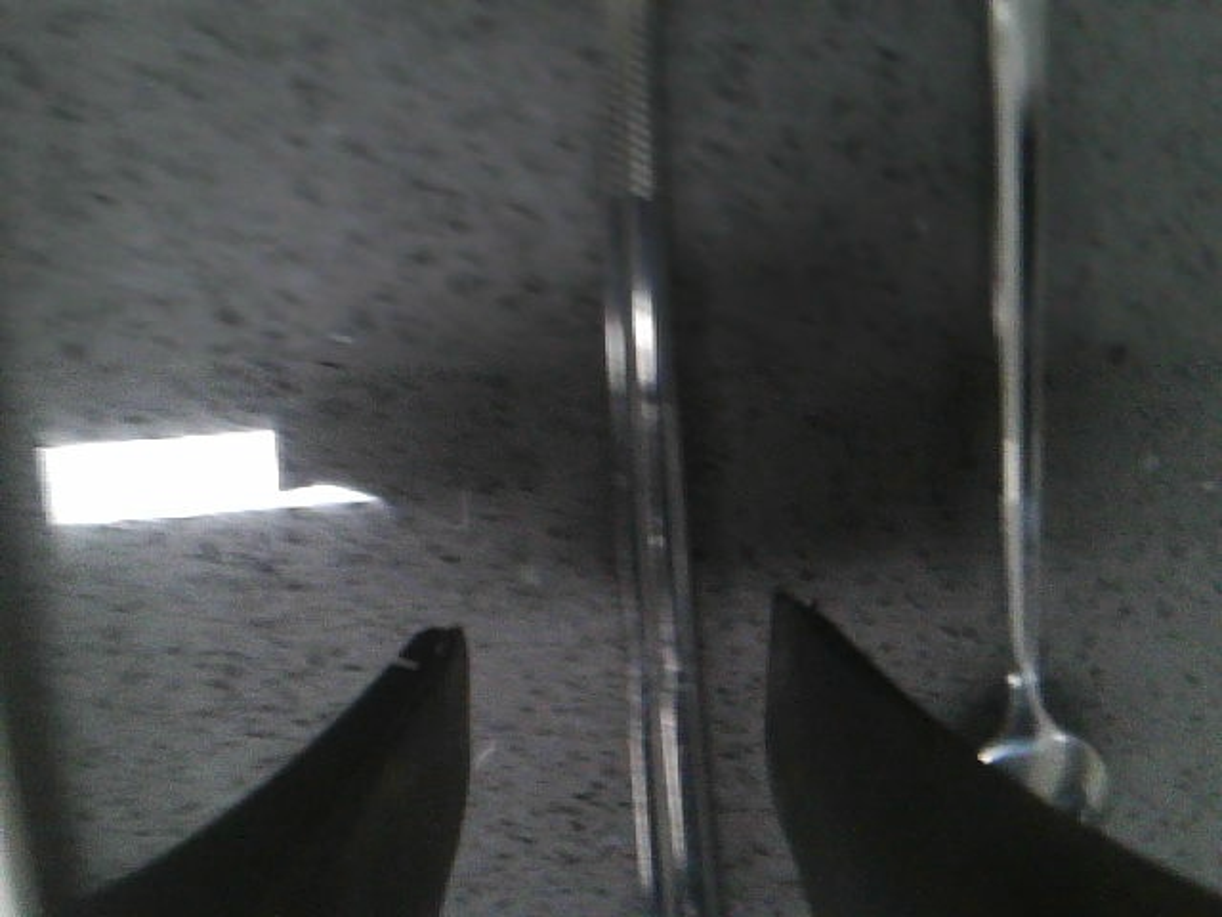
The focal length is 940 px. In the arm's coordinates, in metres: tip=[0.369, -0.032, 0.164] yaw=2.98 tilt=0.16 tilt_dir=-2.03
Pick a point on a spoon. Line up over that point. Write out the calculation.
Spoon: pixel (1054, 763)
Where the gripper would land: (611, 559)
Gap right in the picture ~ 0.085 m
Gap up in the picture ~ -0.046 m
Picture right, in the arm's axes = (cos(yaw), sin(yaw)) = (cos(2.98), sin(2.98)) = (-0.987, 0.161)
Picture up, in the arm's axes = (-sin(yaw), cos(yaw)) = (-0.161, -0.987)
Move = gap right * picture right + gap up * picture up = 0.085 * (-0.987, 0.161) + (-0.046) * (-0.161, -0.987) = (-0.076, 0.059) m
New position = tip + move = (0.369, -0.032) + (-0.076, 0.059) = (0.293, 0.027) m
Length of the move = sqrt((-0.076)**2 + 0.059**2) = 0.096 m
Lined up already (within 0.02 m)? 0.096 >= 0.02, so no
